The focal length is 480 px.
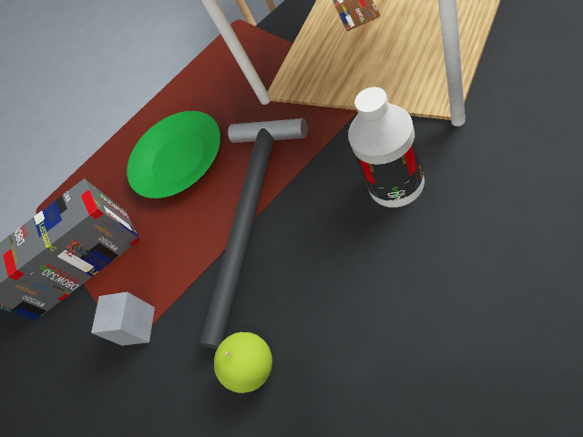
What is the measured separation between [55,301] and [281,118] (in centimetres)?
40.4

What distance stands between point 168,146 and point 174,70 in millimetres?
1586

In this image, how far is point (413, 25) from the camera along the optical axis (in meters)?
0.676

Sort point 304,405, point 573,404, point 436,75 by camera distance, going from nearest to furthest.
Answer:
point 573,404 → point 304,405 → point 436,75

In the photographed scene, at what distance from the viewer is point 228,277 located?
21.95 inches

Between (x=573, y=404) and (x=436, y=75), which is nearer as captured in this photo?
(x=573, y=404)

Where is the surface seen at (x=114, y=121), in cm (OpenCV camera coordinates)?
(-79.6, -43.6, 214.8)

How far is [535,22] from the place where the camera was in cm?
61.5

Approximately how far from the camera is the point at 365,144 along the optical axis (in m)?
0.472

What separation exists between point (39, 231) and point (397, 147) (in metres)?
0.456

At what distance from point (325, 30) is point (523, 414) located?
0.580m

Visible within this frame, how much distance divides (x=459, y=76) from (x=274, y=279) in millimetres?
305

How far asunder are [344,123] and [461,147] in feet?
0.514

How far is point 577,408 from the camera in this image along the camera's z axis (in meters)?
0.403

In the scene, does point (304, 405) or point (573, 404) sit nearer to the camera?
point (573, 404)

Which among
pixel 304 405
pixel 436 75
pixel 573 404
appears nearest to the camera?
pixel 573 404

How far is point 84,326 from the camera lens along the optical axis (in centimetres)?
62.9

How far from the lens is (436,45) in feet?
2.112

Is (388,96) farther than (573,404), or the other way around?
(388,96)

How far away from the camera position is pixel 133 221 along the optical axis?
2.260ft

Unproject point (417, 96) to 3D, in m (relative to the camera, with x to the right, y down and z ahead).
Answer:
(0.162, -0.157, 0.613)

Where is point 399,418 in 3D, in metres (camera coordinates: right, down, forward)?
(0.101, 0.187, 0.446)

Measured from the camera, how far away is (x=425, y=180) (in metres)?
0.558
